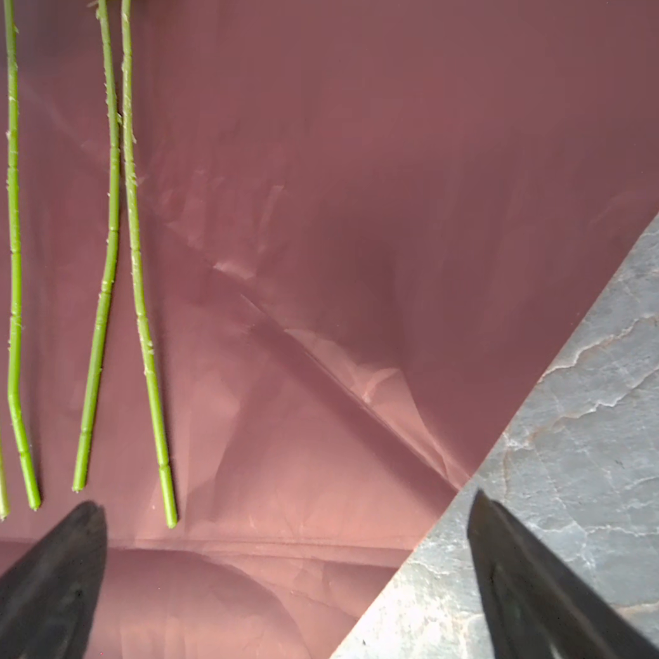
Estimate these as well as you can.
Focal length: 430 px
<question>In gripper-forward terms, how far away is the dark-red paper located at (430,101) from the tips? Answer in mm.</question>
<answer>184</answer>
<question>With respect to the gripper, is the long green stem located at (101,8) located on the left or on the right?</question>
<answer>left</answer>
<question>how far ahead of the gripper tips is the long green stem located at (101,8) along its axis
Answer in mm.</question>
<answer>269</answer>
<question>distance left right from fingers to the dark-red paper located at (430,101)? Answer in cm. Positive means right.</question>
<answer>8.1</answer>
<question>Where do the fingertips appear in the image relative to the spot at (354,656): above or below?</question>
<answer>above</answer>
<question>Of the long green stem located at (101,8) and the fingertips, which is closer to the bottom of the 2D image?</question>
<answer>the fingertips</answer>
